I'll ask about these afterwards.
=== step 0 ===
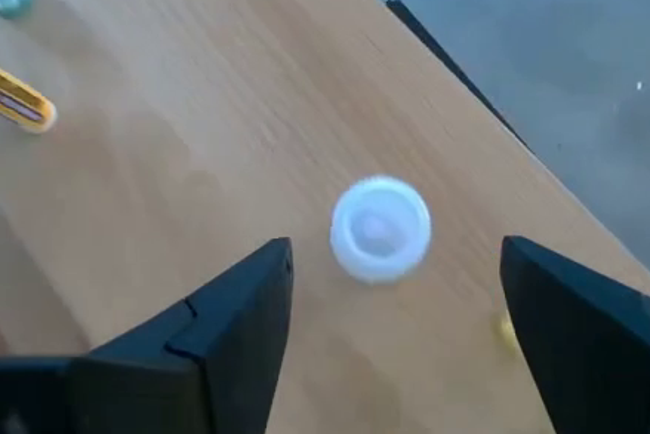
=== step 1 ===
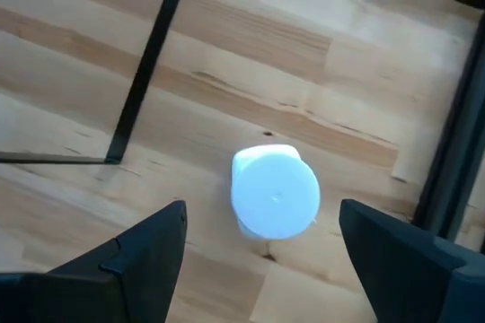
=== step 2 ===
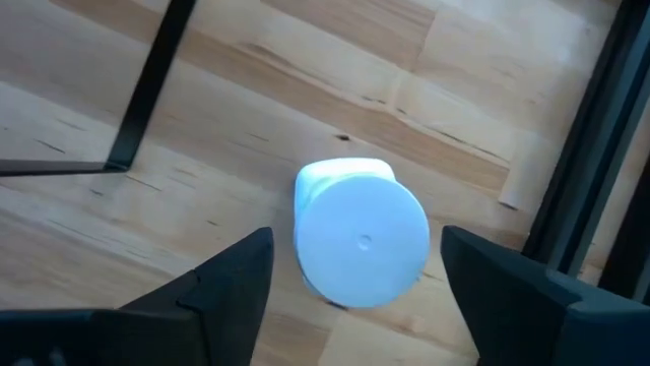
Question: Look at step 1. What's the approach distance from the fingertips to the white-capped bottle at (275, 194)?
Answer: Approx. 17 mm.

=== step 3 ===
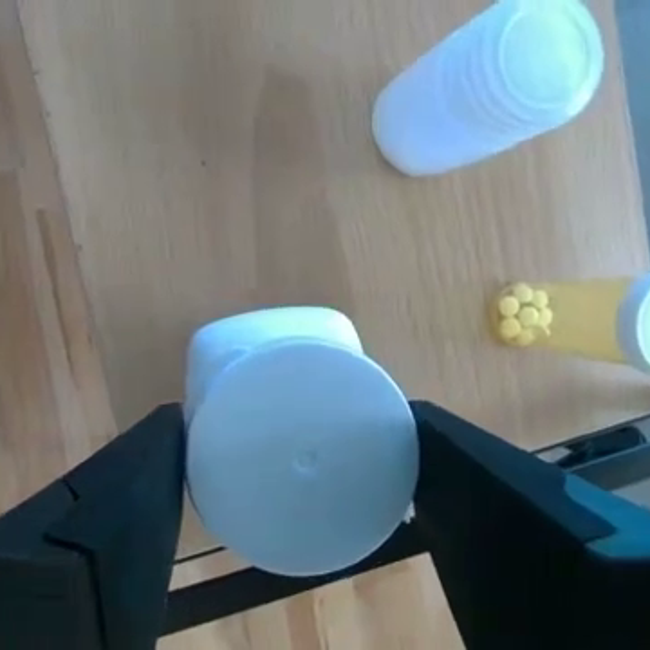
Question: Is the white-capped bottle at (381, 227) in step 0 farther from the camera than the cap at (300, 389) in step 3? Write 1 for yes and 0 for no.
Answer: 1

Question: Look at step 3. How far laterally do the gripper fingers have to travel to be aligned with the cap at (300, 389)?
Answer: Left by 2 mm.

